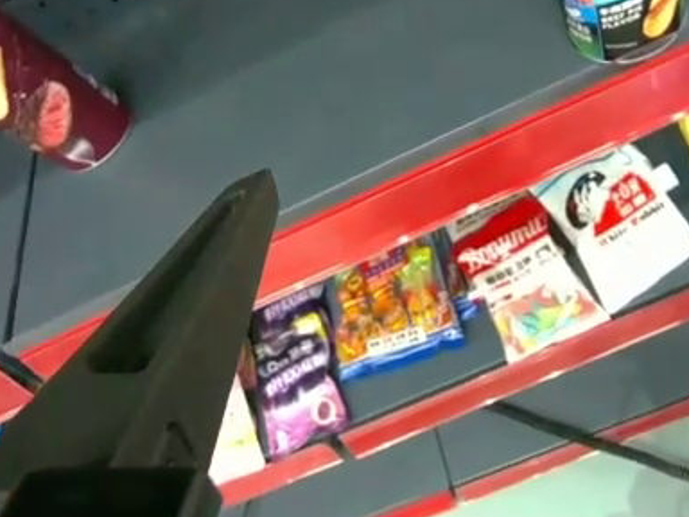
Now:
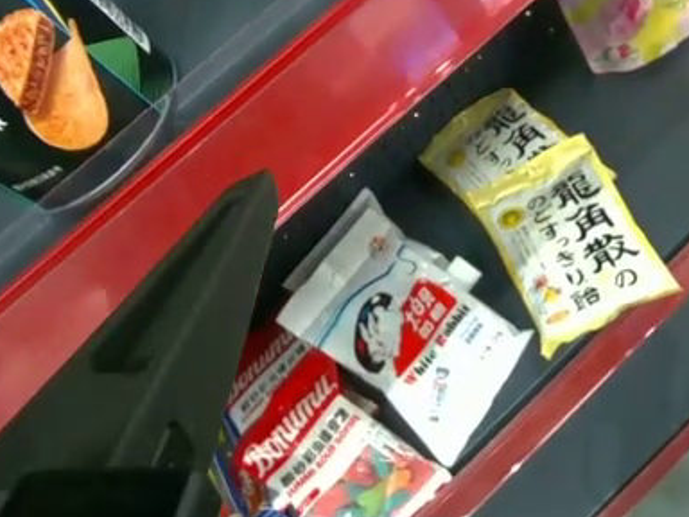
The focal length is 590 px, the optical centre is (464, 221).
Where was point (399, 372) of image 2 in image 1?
[596, 234]
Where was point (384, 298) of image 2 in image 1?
[599, 177]
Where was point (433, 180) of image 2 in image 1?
hidden
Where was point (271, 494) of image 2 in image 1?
[471, 287]
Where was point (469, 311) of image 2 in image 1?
[663, 207]
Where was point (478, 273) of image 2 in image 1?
[676, 181]
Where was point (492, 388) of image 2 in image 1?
[662, 270]
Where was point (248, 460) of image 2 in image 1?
[462, 258]
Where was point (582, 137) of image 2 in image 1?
out of view
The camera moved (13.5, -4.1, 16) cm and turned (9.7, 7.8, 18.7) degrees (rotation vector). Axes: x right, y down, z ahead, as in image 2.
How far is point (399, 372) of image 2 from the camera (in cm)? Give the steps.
In image 1: (596, 234)
Lens distortion: small
Without the rotation = (596, 234) rotated by (-9.7, -7.8, -18.7) degrees = (529, 302)
Shift in x = 529 − 399 = 130 px
Pixels from centre = 529 − 464 = 65 px
Depth = (focal length × move right − pixels from centre × move ahead) ÷ shift = (590 × 13.5 − 65 × 16) ÷ 130 = (7965 − 1040) ÷ 130 = 6925 ÷ 130 = 53.3 cm
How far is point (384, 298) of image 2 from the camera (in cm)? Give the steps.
In image 1: (599, 177)
Lens distortion: small
Without the rotation = (599, 177) rotated by (-9.7, -7.8, -18.7) degrees = (513, 248)
Shift in x = 513 − 384 = 129 px
Pixels from centre = 513 − 464 = 49 px
Depth = (focal length × move right − pixels from centre × move ahead) ÷ shift = (590 × 13.5 − 49 × 16) ÷ 129 = (7965 − 784) ÷ 129 = 7181 ÷ 129 = 55.7 cm
